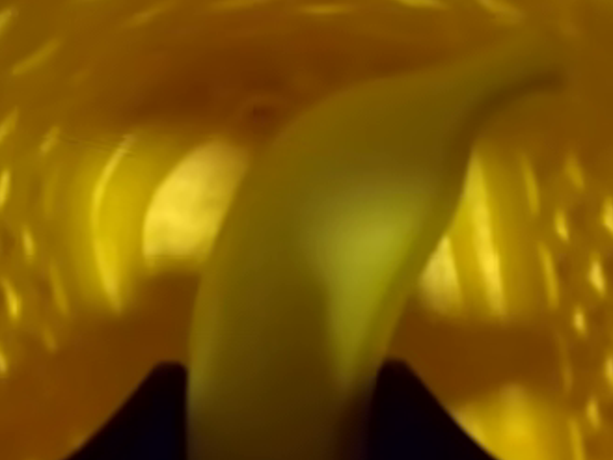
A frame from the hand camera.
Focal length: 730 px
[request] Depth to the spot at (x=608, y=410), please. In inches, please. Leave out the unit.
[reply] 7.2
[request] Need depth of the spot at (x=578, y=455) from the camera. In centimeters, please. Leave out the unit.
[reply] 19.7
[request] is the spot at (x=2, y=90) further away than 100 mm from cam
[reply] Yes
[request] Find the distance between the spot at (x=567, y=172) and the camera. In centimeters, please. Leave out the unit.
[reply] 18.6
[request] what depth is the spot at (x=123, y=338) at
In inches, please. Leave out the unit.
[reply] 8.4
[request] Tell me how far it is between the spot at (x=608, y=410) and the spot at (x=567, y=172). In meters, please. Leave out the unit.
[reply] 0.067
